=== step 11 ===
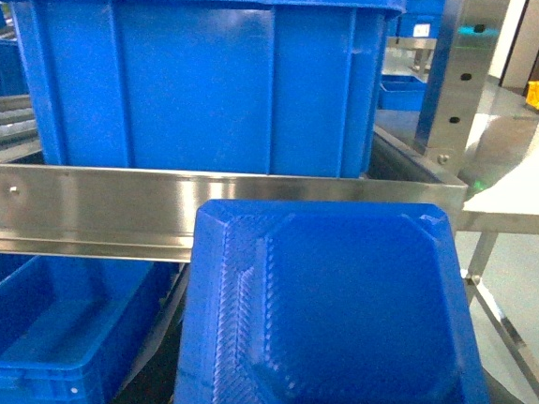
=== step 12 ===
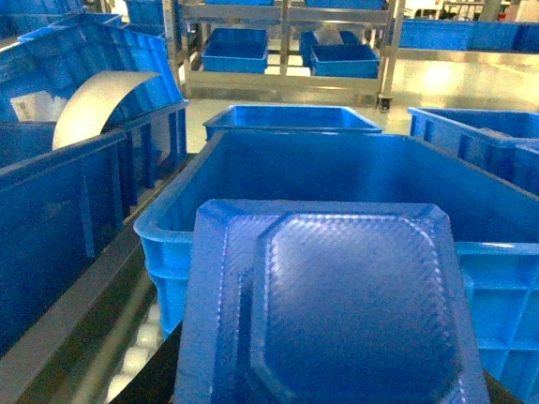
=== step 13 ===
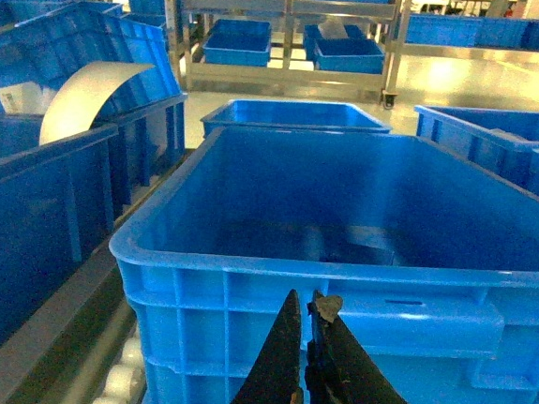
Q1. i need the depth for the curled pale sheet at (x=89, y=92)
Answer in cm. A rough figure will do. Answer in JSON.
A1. {"estimate_cm": 52}

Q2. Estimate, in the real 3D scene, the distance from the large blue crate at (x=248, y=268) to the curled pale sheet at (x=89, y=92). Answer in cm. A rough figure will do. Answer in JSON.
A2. {"estimate_cm": 45}

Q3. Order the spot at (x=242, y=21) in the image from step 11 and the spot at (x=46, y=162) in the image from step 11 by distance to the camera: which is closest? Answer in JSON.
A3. {"estimate": "spot at (x=242, y=21) in the image from step 11"}

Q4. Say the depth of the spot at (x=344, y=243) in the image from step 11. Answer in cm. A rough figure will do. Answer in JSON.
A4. {"estimate_cm": 7}

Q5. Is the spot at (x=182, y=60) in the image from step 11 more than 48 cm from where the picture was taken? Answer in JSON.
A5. {"estimate": false}

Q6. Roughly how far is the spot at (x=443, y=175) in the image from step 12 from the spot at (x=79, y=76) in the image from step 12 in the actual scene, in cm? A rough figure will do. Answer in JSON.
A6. {"estimate_cm": 57}

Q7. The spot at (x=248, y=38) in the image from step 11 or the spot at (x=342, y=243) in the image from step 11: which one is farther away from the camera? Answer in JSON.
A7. {"estimate": "spot at (x=248, y=38) in the image from step 11"}

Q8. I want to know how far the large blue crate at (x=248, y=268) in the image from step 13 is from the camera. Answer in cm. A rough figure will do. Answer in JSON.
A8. {"estimate_cm": 18}

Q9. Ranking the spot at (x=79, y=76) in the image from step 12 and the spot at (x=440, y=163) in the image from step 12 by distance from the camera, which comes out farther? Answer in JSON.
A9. {"estimate": "spot at (x=79, y=76) in the image from step 12"}

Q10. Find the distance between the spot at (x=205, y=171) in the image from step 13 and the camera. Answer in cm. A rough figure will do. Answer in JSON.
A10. {"estimate_cm": 43}

